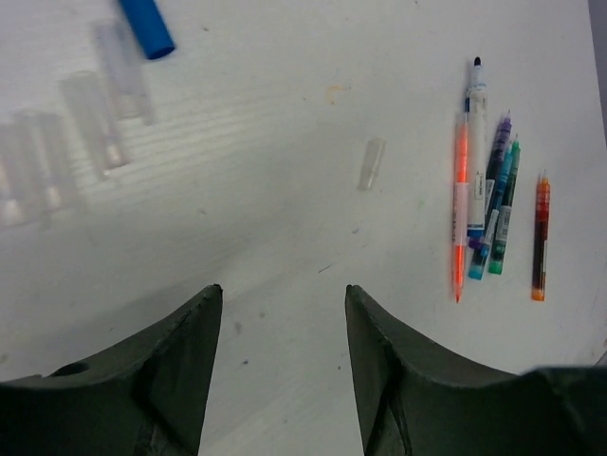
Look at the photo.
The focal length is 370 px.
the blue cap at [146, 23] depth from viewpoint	0.160 metres.
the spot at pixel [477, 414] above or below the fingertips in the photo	Below.
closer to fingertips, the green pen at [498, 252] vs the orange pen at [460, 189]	The orange pen.
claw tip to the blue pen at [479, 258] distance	0.209 metres.
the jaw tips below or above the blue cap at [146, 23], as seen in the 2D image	Below.
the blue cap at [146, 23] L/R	Left.
